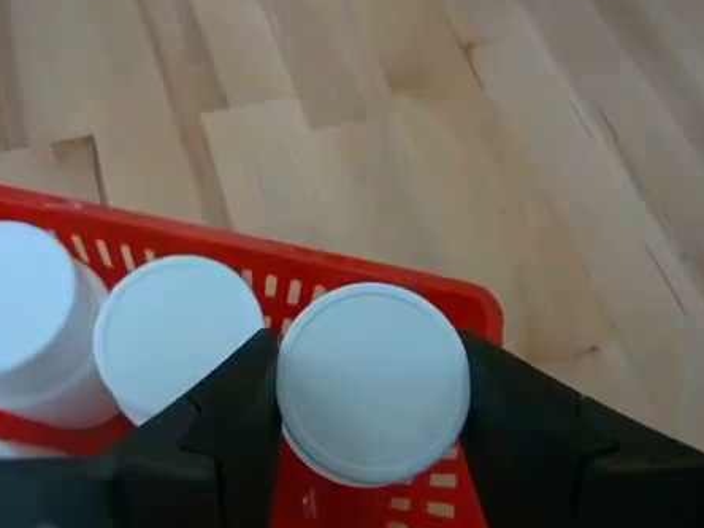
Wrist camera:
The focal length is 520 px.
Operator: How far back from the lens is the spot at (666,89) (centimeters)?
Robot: 26.9 cm
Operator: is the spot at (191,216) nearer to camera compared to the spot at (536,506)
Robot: no
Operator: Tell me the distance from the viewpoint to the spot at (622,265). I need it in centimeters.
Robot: 22.1 cm
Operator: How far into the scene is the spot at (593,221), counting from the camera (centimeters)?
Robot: 22.8 cm
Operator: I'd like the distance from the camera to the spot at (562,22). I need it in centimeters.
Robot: 27.6 cm
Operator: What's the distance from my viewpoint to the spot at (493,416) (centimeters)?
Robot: 8.4 cm
